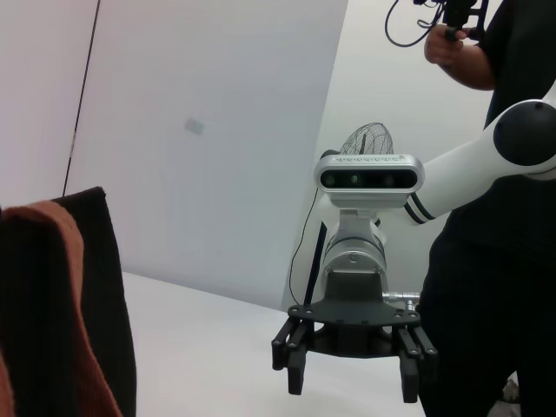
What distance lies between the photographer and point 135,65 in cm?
86.3

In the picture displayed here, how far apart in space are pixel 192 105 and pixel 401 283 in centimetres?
253.3

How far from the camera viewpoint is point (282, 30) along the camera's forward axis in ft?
2.761

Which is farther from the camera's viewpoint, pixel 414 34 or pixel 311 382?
pixel 414 34

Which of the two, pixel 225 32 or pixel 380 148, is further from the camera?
pixel 380 148

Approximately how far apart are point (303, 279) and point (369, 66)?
1.187m

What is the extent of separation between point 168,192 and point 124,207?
3.05 inches

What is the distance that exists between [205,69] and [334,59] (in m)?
0.206

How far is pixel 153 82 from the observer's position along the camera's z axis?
0.863 meters

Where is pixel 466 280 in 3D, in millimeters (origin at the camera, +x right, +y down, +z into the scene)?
(386, 139, 1062)

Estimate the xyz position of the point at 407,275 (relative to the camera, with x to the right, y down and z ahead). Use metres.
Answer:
(0.803, 0.386, 3.143)

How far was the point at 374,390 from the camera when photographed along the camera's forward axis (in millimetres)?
629

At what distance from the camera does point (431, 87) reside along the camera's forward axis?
8.970 ft

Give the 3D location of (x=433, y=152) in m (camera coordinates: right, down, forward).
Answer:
(0.837, -0.304, 2.767)

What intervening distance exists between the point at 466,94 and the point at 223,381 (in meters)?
2.521

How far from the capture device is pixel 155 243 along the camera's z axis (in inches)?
34.73

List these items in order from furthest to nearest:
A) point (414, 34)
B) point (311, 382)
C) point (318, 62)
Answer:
point (414, 34)
point (318, 62)
point (311, 382)

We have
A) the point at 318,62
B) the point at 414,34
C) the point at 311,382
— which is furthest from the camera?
the point at 414,34

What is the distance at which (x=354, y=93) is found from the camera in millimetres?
2759

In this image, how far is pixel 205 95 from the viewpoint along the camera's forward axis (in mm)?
858

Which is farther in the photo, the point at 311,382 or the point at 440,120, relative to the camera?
the point at 440,120

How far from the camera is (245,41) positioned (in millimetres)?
847

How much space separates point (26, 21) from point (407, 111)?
7.569ft
